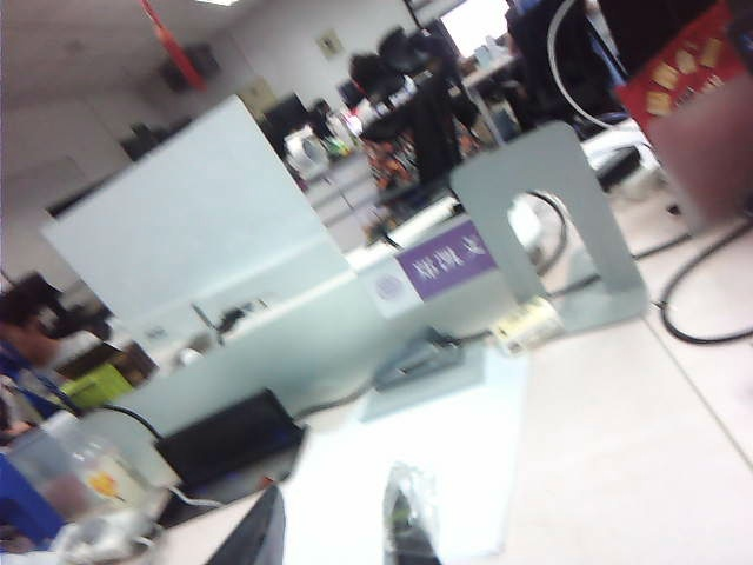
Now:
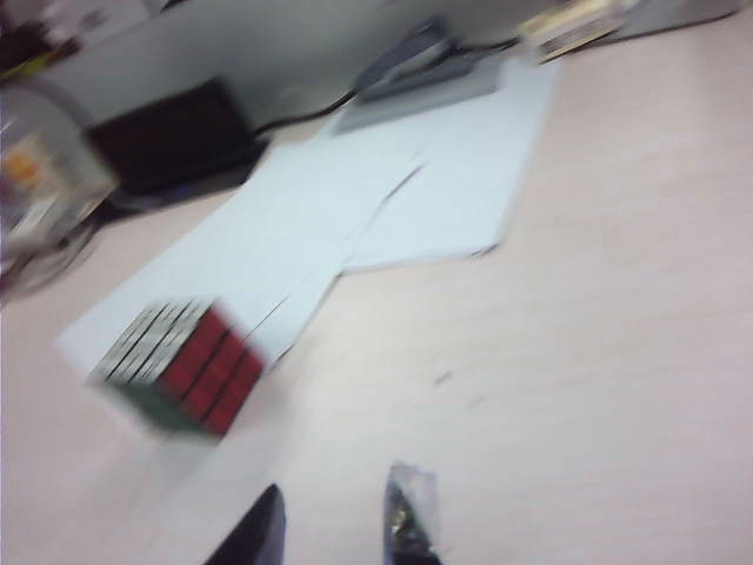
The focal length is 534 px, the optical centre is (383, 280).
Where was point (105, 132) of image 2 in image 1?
[173, 441]
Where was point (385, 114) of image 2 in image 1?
[401, 403]
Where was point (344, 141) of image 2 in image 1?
[372, 431]
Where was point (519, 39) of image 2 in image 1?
[492, 332]
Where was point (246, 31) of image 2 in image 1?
[284, 348]
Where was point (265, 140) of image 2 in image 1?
[304, 425]
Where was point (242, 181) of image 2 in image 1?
[288, 477]
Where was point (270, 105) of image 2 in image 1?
[305, 395]
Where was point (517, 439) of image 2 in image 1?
out of view
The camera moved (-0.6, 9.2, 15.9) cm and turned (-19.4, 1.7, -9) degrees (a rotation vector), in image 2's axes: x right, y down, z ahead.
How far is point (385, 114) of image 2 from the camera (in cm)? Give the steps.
Match in image 1: (401, 403)
Lens distortion: small
Without the rotation = (401, 403) rotated by (19.4, -1.7, 9) degrees = (380, 221)
Disparity in y = 221 - 114 = 107 px
Pixels from centre = 221 - 280 = -59 px
Depth = (focal length * move down - pixels from centre * move ahead) / disparity = (534 * 9.2 - (-59) * 15.9) / 107 = (4912.8 - (-938.1)) / 107 = 5850.9 / 107 = 54.7 cm
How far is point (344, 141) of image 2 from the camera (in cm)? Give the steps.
Match in image 1: (372, 431)
Lens distortion: small
Without the rotation = (372, 431) rotated by (19.4, -1.7, 9) degrees = (348, 242)
Disparity in y = 242 - 141 = 101 px
Pixels from centre = 242 - 280 = -38 px
Depth = (focal length * move down - pixels from centre * move ahead) / disparity = (534 * 9.2 - (-38) * 15.9) / 101 = (4912.8 - (-604.2)) / 101 = 5517 / 101 = 54.6 cm
